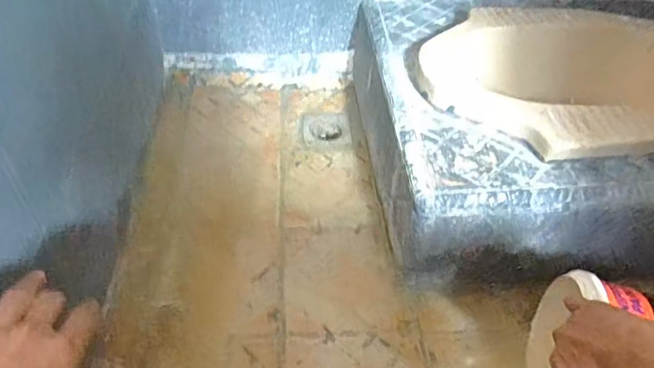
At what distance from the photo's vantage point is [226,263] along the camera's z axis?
0.789 m

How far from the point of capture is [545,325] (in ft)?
2.205

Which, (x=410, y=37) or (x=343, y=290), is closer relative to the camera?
(x=343, y=290)

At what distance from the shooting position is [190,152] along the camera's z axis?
0.976m

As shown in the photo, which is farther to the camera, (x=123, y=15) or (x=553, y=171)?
(x=123, y=15)

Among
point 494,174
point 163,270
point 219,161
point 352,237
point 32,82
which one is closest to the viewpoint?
point 32,82

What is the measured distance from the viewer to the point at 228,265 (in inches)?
30.99

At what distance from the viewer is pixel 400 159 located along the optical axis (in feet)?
2.412

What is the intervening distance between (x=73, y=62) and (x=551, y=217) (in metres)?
0.642

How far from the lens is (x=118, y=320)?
690 mm

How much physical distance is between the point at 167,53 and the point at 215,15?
139 millimetres

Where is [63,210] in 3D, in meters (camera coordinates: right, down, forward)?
(-0.295, 0.030, 0.569)

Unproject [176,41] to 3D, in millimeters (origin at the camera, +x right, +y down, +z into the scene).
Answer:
(-319, -304, 1081)

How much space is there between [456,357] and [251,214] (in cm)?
39.8

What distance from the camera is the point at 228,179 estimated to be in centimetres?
93.0

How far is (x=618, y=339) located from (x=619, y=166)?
332mm

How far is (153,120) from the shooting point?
1.028m

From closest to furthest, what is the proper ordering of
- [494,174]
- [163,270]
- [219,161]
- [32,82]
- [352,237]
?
[32,82] → [494,174] → [163,270] → [352,237] → [219,161]

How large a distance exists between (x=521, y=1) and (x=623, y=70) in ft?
1.005

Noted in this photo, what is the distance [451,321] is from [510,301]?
0.099m

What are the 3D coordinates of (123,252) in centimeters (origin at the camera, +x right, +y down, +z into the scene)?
(-30.6, 10.3, 76.4)

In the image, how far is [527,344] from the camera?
0.695 m

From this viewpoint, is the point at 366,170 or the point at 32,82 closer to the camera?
the point at 32,82
